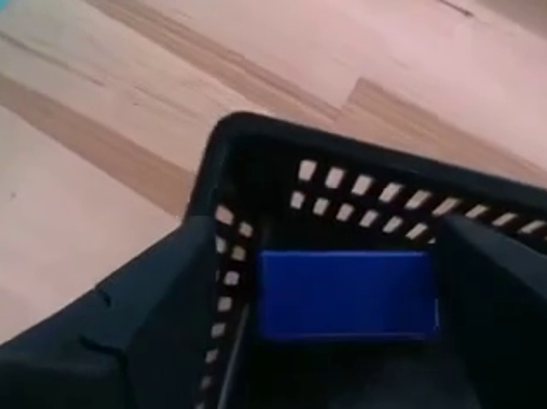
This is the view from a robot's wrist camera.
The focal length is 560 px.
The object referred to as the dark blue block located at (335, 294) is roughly 0.033 m long.
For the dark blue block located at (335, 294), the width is 0.015 m.
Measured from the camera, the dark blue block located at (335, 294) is 0.104 m away.
